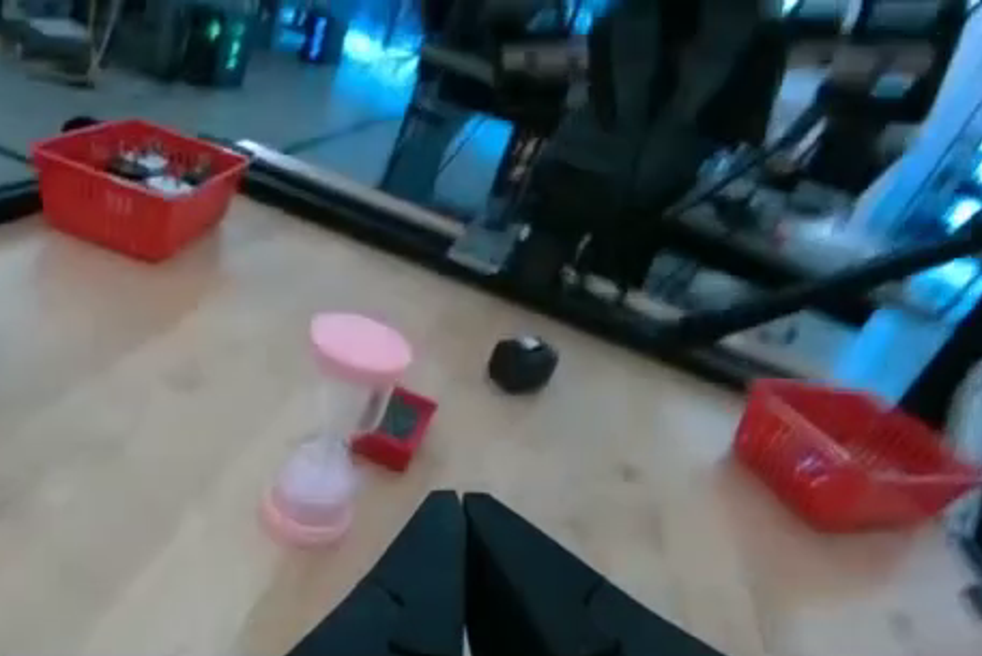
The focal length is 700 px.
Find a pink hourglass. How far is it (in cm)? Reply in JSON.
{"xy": [359, 347], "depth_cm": 28.2}
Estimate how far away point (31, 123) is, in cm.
322.6
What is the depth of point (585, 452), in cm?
46.4
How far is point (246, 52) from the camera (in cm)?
482.8
